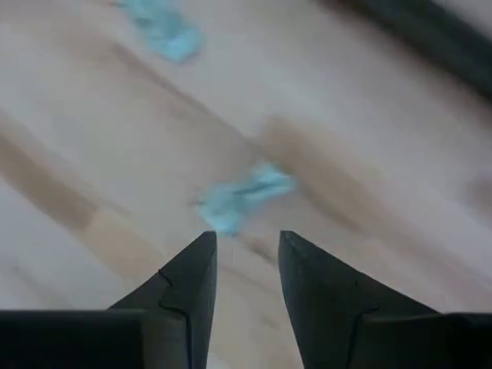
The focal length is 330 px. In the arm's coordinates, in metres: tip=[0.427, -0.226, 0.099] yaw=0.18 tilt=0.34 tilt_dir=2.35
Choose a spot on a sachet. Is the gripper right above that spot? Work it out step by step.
Sachet: pixel (241, 198)
Where the gripper would land: (266, 203)
Offset right in the picture ≈ -0.015 m
Offset up in the picture ≈ 0.004 m
Picture right, in the arm's axes = (cos(yaw), sin(yaw)) = (cos(0.18), sin(0.18)) = (0.984, 0.179)
Picture up, in the arm's axes = (-sin(yaw), cos(yaw)) = (-0.179, 0.984)
Move = offset right × picture right + offset up × picture up = -0.015 × (0.984, 0.179) + 0.004 × (-0.179, 0.984) = (-0.015, 0.001) m
Goal = tip + move = (0.427, -0.226) + (-0.015, 0.001) = (0.412, -0.225) m
Distance to move = √((-0.015)² + 0.001²) = 0.015 m
Lined up (within 0.02 m)? 0.015 < 0.02, so yes
